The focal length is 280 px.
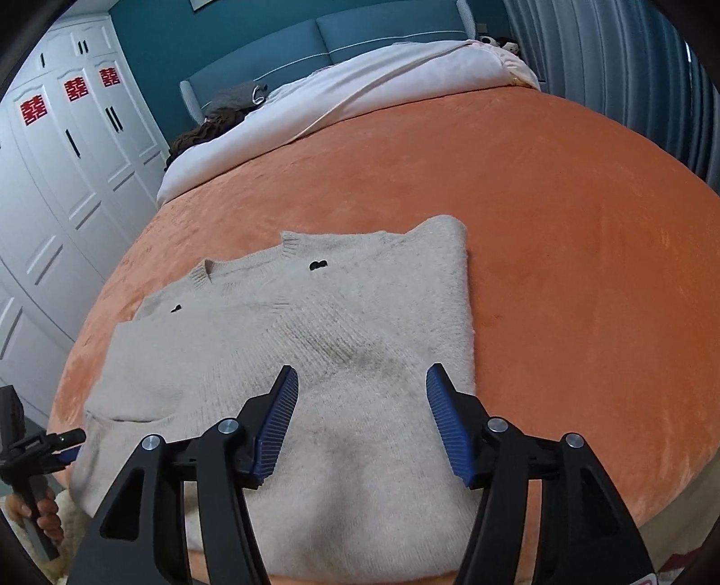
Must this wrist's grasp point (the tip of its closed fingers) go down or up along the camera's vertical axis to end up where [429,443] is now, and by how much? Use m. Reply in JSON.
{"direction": "down", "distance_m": 0.036}

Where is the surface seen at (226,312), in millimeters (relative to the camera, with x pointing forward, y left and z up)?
(271, 143, -9)

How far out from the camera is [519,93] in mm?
717

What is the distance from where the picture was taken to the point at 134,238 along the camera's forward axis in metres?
1.277

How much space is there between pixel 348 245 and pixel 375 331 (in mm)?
136

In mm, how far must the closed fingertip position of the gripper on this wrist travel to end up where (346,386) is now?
42

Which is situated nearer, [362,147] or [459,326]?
[459,326]

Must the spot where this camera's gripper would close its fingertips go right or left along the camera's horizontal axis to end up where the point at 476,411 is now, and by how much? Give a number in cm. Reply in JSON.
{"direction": "right", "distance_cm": 3.8}

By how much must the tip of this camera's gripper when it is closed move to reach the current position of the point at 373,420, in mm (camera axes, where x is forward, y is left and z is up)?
(18, -6, -29)

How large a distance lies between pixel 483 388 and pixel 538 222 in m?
0.212

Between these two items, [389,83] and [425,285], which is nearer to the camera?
[425,285]

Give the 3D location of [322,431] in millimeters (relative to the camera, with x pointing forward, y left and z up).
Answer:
(152, 23, -75)

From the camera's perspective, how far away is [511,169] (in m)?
0.350

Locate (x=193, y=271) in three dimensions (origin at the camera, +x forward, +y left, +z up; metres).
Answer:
(0.353, 0.245, 0.048)

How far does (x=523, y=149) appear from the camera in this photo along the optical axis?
0.391 meters

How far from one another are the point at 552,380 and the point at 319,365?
0.172 m

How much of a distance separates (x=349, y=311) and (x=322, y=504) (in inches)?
5.10

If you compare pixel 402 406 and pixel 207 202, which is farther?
pixel 207 202

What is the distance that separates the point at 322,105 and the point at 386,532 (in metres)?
1.042

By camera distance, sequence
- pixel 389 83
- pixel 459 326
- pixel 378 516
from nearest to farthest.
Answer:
1. pixel 378 516
2. pixel 459 326
3. pixel 389 83

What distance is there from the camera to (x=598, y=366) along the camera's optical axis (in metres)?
0.159

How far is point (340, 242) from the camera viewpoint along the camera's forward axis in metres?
0.294

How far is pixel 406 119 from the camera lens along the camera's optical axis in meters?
0.651

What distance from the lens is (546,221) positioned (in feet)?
0.871

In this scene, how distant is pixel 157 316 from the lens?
0.319 metres

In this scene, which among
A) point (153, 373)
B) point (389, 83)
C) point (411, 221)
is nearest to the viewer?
point (153, 373)

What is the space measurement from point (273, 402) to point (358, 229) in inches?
11.01
